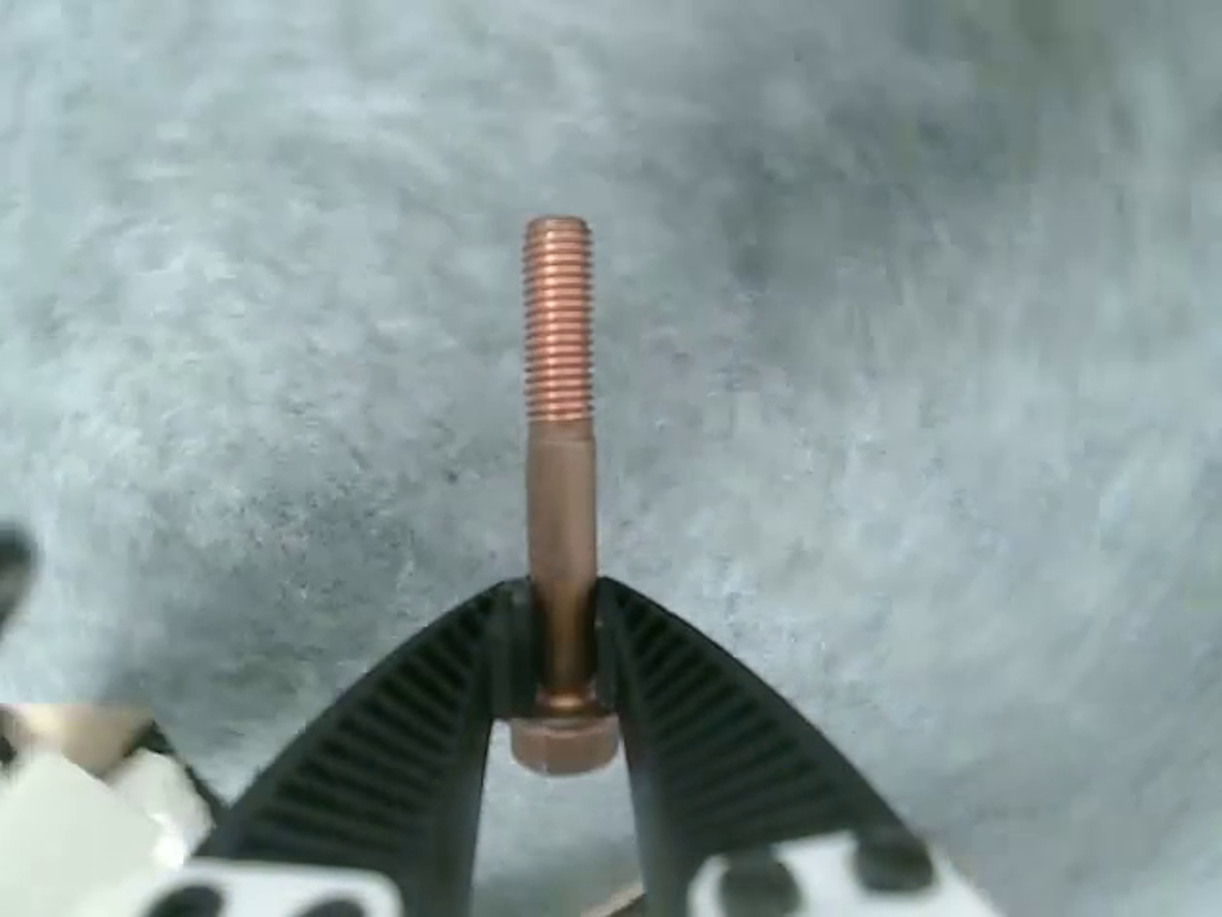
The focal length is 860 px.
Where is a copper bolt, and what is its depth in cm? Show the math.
Location: (569, 740)
Opposite edges: (566, 216), (566, 772)
Apparent size = 772 - 216 = 556 px
Physical size ~ 7.9 cm
Depth = focal length * physical size / apparent size = 860 * 7.9 / 556 = 12.2 cm
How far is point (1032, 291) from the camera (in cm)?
20.4
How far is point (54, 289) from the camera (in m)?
0.190
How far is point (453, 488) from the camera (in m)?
0.214
